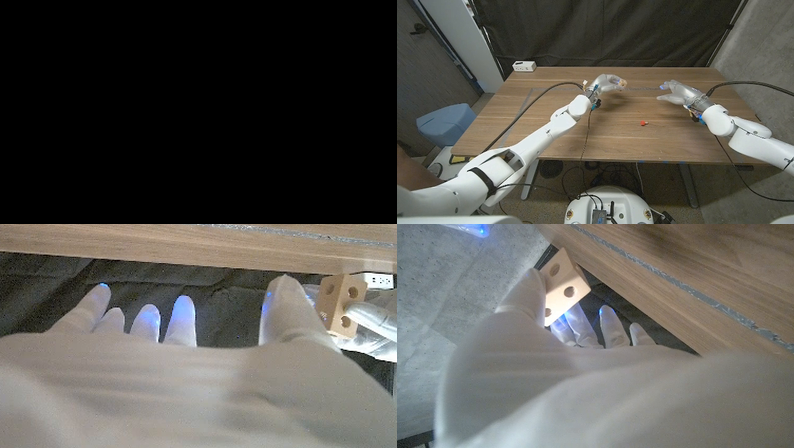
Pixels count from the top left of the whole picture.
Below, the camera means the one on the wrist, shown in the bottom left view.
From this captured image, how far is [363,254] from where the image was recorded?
2.172ft

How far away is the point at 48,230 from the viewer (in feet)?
1.18

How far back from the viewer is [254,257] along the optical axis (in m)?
0.63

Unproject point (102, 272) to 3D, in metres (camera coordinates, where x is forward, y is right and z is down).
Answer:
(0.556, -0.246, -0.151)

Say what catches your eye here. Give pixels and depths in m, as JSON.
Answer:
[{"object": "block", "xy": [339, 300], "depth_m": 0.287}]

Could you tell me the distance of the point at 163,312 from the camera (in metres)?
0.64

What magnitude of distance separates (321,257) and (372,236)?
150 mm

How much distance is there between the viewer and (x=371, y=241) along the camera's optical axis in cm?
55.6

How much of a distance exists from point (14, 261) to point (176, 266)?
40.9 centimetres

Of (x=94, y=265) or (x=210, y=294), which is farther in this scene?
(x=210, y=294)

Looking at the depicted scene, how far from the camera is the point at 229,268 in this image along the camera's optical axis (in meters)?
0.73

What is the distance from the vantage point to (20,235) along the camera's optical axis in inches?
14.39

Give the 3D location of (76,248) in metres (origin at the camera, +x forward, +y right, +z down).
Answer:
(0.454, -0.264, -0.176)

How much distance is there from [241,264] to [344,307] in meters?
0.44

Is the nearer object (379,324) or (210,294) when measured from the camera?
(379,324)

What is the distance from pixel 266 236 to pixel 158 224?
0.725ft

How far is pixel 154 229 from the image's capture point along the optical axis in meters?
0.40

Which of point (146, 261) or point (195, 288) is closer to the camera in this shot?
point (146, 261)
